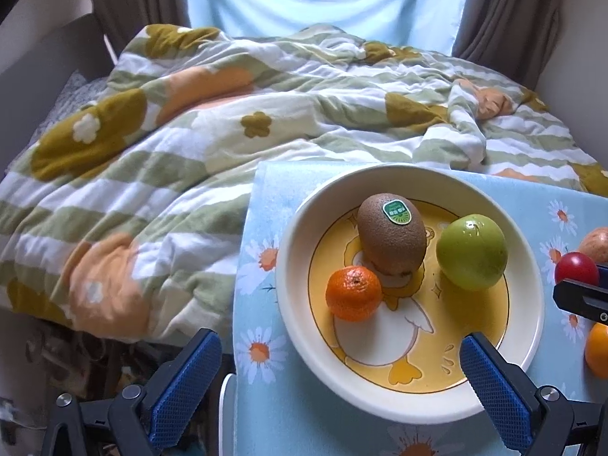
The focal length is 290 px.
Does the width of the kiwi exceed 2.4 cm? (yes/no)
yes

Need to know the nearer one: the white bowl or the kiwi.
the kiwi

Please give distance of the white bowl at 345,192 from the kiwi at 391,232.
5.7 cm

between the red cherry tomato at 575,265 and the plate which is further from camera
the plate

